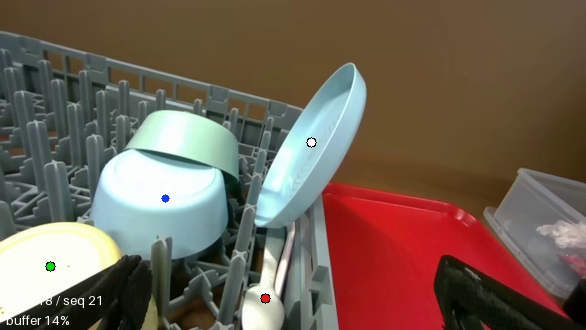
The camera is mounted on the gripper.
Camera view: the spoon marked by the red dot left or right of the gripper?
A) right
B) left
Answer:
B
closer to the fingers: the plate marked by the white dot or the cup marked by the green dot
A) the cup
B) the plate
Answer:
A
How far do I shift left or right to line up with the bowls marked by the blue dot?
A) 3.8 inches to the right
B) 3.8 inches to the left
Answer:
B
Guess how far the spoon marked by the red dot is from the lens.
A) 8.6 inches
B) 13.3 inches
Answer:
A
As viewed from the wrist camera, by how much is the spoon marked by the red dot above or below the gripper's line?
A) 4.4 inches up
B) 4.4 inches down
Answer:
B
